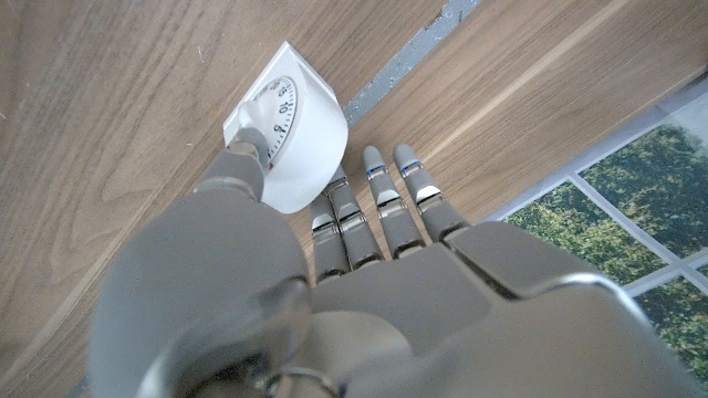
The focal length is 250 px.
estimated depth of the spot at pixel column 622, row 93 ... 0.281 m
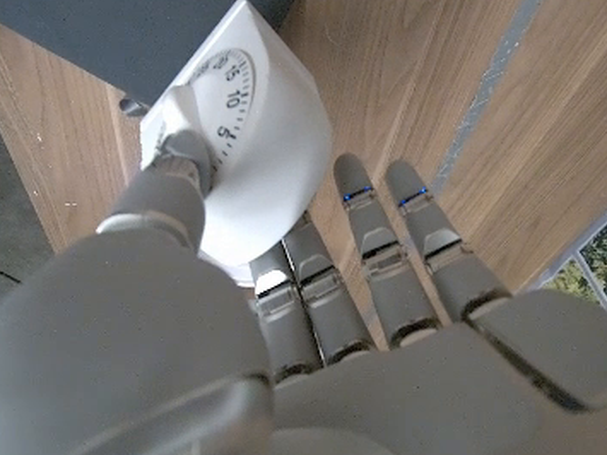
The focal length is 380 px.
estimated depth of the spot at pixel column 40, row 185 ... 0.461 m
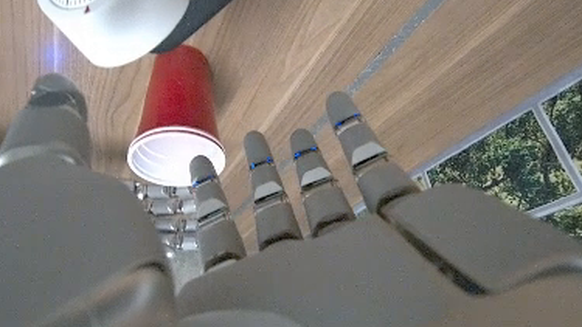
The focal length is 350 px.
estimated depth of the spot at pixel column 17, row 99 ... 0.423 m
